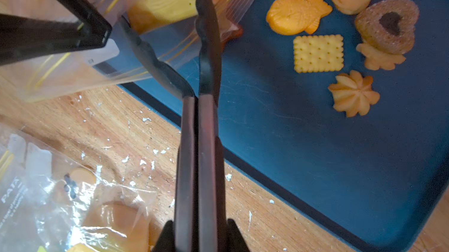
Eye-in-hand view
Which direction, right or left, would a camera pan that heads toward the yellow rectangular biscuit?
[a] right
[b] left
Answer: [a] right
Turning the camera which way, left or right, would succeed in moving the yellow rectangular biscuit toward the centre of the frame?
[a] right
[b] left
Answer: [a] right
